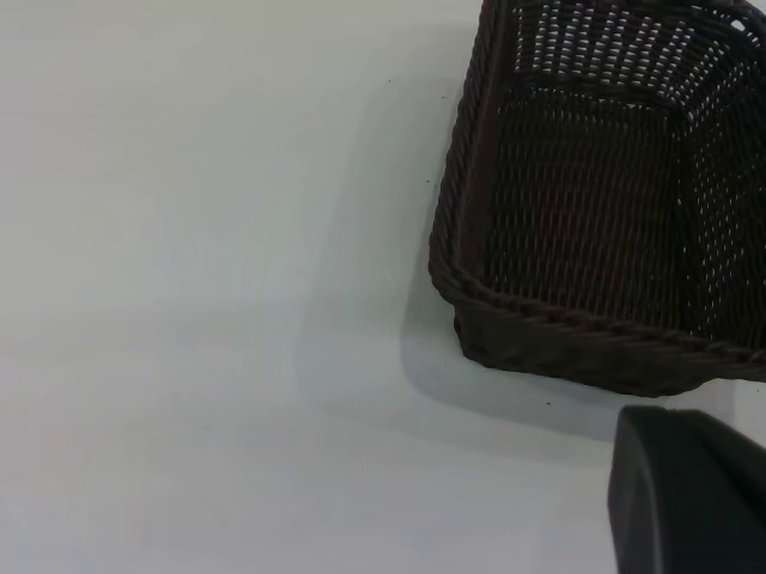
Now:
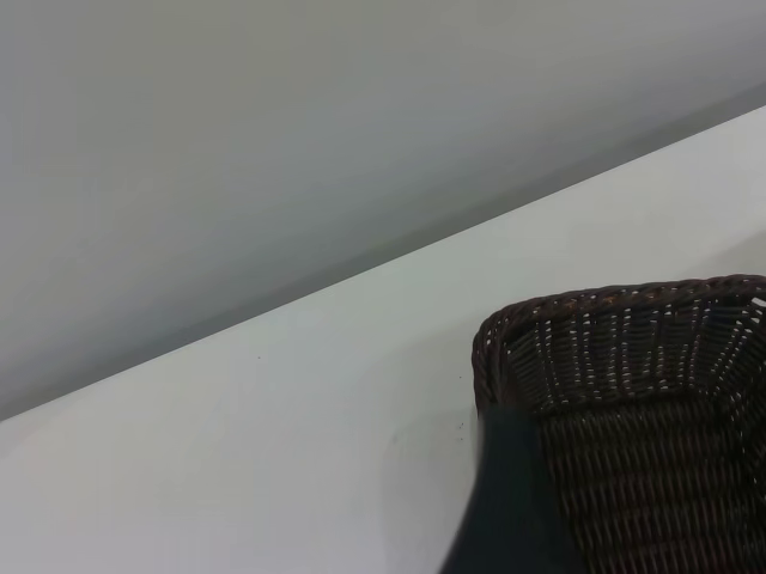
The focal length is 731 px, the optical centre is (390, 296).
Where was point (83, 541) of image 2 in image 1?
[91, 65]
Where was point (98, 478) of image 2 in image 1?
[118, 30]
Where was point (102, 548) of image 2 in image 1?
[106, 74]
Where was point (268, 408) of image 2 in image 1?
[283, 30]
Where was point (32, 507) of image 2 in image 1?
[53, 31]
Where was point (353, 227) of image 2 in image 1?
out of view
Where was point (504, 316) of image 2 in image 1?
out of view
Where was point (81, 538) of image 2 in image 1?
[90, 63]
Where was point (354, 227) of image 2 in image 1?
out of view
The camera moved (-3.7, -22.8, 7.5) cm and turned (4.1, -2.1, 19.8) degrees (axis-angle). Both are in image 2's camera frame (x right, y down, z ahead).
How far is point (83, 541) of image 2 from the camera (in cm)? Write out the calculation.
Same point in image 1: (91, 65)
Lens distortion: small
With the camera's turn undone = (91, 65) rotated by (-4.1, 2.1, -19.8) degrees = (76, 229)
Disparity in y = 229 - 541 = -312 px
Pixels from centre = 229 - 296 = -67 px
Depth = (focal length * move down - pixels from centre * move ahead) / disparity = (731 * (-22.8) - (-67) * 7.5) / (-312) = (-16666.8 - (-502.5)) / (-312) = -16164.3 / (-312) = 51.8 cm
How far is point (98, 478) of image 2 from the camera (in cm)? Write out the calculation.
Same point in image 1: (118, 30)
Lens distortion: small
With the camera's turn undone = (118, 30) rotated by (-4.1, 2.1, -19.8) degrees = (90, 189)
Disparity in y = 189 - 478 = -289 px
Pixels from centre = 189 - 296 = -107 px
Depth = (focal length * move down - pixels from centre * move ahead) / disparity = (731 * (-22.8) - (-107) * 7.5) / (-289) = (-16666.8 - (-802.5)) / (-289) = -15864.3 / (-289) = 54.9 cm
